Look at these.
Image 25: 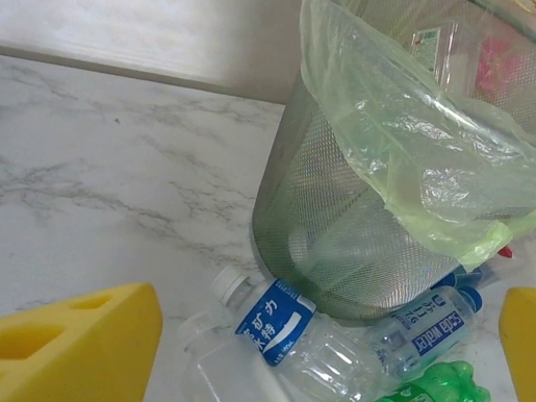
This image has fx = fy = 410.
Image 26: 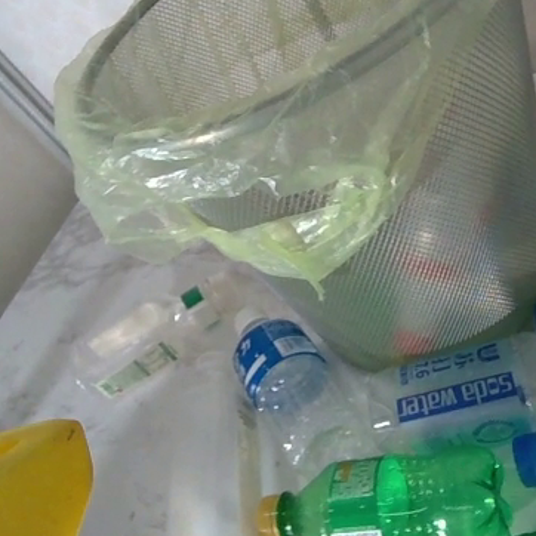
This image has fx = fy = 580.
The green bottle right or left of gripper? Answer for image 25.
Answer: right
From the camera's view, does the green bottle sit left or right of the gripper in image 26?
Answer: right
